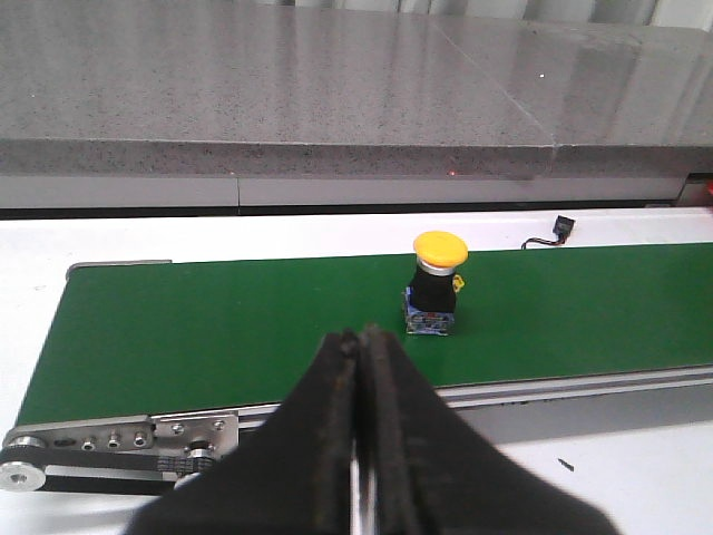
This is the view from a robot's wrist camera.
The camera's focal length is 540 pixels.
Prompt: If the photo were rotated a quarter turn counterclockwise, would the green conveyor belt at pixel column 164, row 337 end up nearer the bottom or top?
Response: bottom

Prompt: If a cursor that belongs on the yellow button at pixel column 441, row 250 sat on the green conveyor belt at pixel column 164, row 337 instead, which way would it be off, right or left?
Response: left

